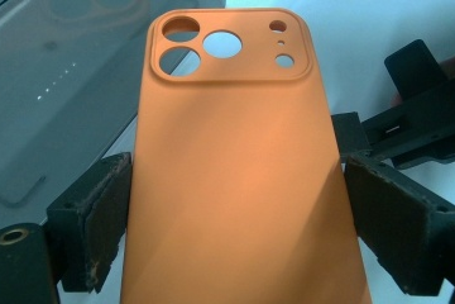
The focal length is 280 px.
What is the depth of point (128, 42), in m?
0.194
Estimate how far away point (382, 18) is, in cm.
21.7
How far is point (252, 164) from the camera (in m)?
0.095
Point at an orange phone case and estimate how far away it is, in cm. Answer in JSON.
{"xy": [242, 236], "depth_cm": 8.6}
